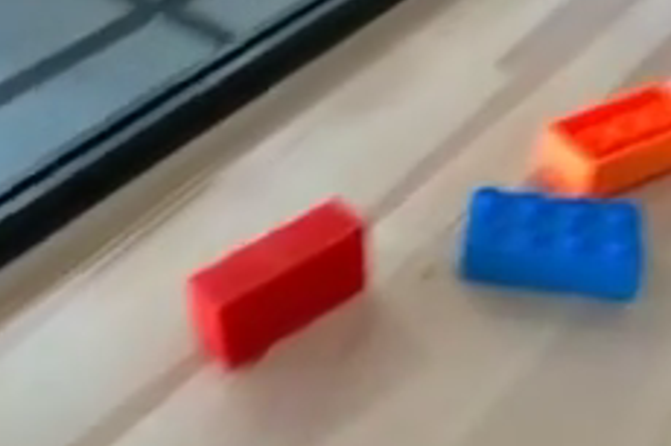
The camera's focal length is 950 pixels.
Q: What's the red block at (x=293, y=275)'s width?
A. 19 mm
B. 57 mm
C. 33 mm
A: C
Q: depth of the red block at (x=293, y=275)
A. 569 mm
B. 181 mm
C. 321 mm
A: C
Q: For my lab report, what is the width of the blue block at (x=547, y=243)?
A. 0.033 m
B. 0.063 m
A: A
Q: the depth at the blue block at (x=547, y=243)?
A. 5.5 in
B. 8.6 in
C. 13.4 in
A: C
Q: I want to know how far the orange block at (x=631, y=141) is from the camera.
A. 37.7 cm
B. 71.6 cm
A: A
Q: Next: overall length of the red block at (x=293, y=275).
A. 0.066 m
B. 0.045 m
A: A
